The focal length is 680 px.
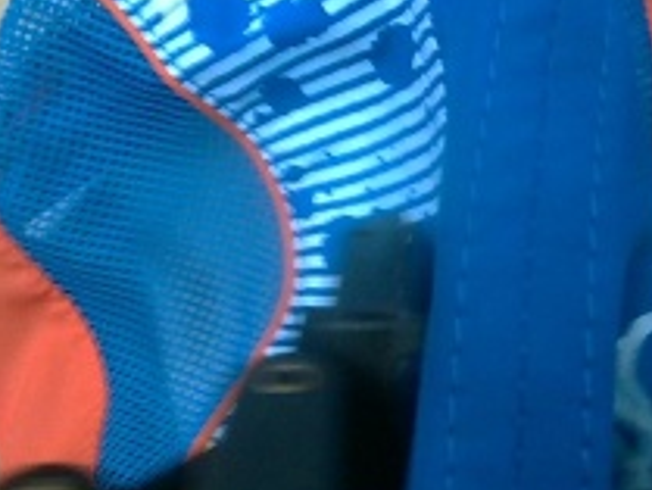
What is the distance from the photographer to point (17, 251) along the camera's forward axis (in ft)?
0.485

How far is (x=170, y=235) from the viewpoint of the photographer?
140 millimetres

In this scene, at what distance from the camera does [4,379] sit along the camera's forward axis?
145mm

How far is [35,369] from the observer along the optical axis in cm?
14.3

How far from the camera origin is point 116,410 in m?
0.133
